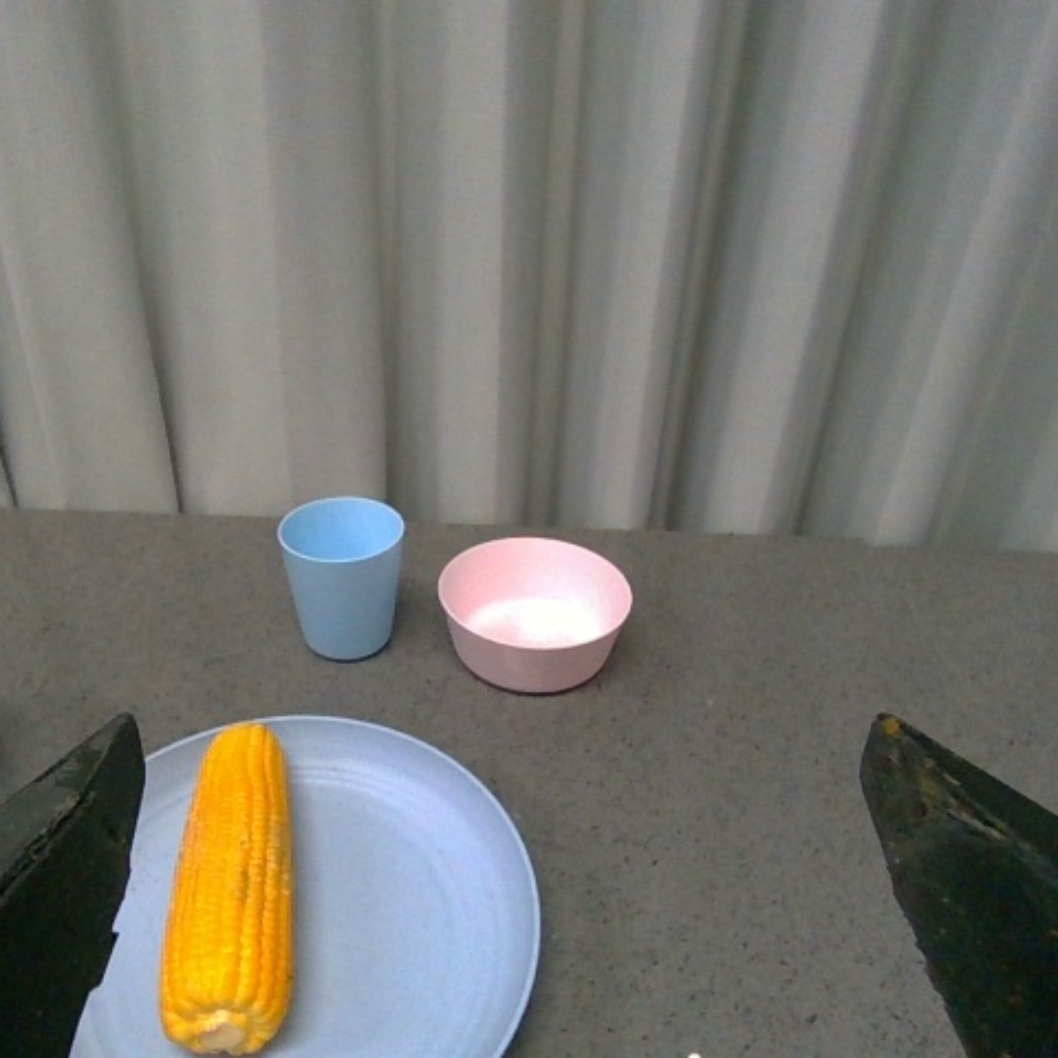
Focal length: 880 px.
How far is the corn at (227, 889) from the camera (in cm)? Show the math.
True size ~ 4.9 cm
Edges: (175, 889), (294, 889)
Size in the image = 294 - 175 = 119 px
Depth = focal length * true size / size in the image = 880 * 4.9 / 119 = 36.2 cm
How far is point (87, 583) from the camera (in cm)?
64.7
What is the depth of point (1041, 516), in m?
0.676
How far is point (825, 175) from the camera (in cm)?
57.6
